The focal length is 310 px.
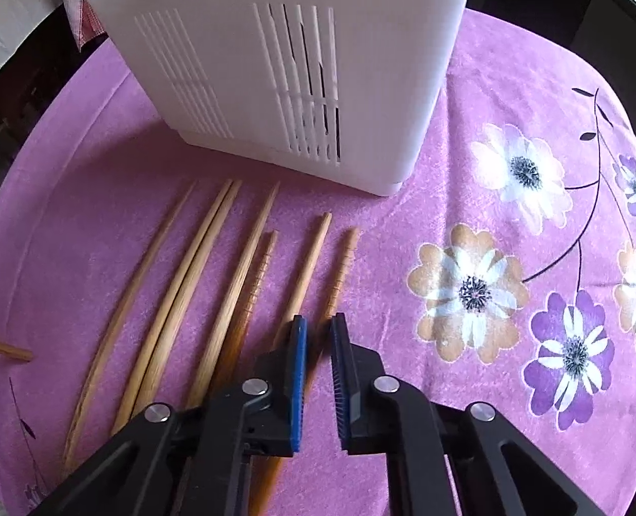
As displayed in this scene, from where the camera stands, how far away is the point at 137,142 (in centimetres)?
17.4

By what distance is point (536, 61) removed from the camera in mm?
185

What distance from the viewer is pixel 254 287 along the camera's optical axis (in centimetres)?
13.6

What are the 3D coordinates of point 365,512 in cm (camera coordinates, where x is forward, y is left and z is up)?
(10.1, -2.1, -11.1)

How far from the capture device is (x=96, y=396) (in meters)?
0.123

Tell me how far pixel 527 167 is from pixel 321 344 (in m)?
0.152

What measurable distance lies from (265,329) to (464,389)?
9.2 cm

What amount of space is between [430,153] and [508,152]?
53 millimetres

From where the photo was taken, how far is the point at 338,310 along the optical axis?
0.433ft

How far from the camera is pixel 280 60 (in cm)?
8.3

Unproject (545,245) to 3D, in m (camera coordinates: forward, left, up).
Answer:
(0.134, -0.120, 0.006)

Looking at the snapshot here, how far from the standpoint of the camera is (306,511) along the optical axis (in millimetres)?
103

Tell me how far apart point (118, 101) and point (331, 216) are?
8.17 inches

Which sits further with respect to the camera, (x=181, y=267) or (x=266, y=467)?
(x=181, y=267)

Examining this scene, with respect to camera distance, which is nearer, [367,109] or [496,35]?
[367,109]

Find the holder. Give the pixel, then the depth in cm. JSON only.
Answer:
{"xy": [296, 49], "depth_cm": 7.7}

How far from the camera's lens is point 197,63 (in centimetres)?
9.3
